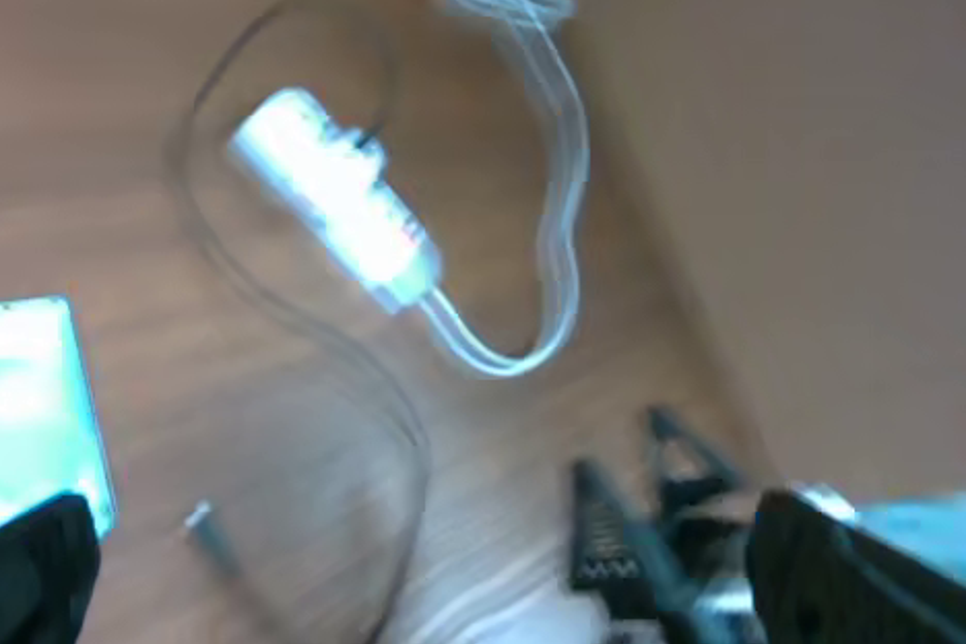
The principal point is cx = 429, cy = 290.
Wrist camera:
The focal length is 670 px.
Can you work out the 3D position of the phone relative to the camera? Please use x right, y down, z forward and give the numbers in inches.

(-9.5, 2.6, 15.1)

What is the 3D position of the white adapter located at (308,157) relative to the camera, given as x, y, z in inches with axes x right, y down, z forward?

(-3.9, -4.4, 22.1)

